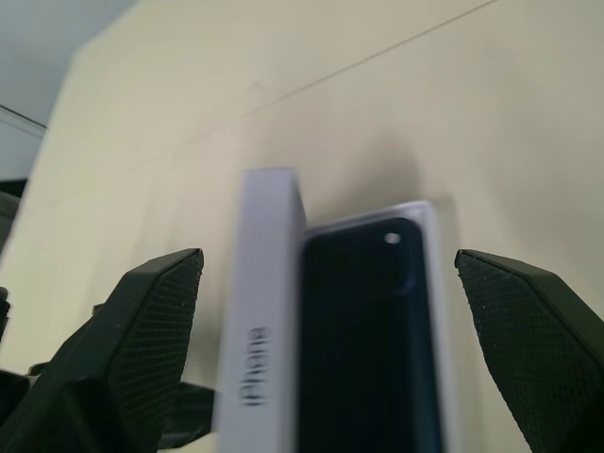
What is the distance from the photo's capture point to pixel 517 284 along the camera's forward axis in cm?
7.4

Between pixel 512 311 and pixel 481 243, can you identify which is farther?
pixel 481 243

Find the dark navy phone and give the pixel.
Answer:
(367, 331)

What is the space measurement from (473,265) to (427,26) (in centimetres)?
20.6

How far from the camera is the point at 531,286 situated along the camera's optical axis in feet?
0.231

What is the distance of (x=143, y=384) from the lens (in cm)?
6.6

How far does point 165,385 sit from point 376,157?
19.1 cm

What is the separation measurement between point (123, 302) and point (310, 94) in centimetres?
25.4

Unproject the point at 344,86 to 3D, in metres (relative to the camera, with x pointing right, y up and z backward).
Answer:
(0.035, 0.101, -0.268)

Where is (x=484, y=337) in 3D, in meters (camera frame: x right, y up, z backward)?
(0.045, -0.027, -0.088)

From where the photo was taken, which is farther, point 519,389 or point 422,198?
point 422,198

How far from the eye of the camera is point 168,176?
38.6cm

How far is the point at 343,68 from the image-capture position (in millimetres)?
275

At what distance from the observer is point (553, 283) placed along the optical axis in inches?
2.80

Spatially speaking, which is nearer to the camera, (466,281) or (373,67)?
(466,281)

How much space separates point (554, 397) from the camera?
6.4cm

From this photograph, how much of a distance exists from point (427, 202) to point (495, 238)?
0.040 m

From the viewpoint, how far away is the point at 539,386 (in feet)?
0.223
